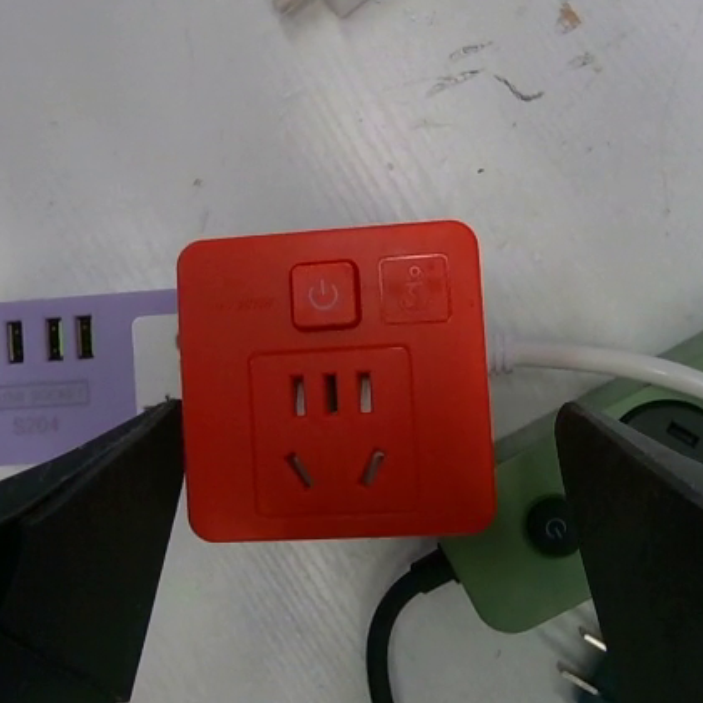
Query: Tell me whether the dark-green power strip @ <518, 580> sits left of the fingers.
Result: No
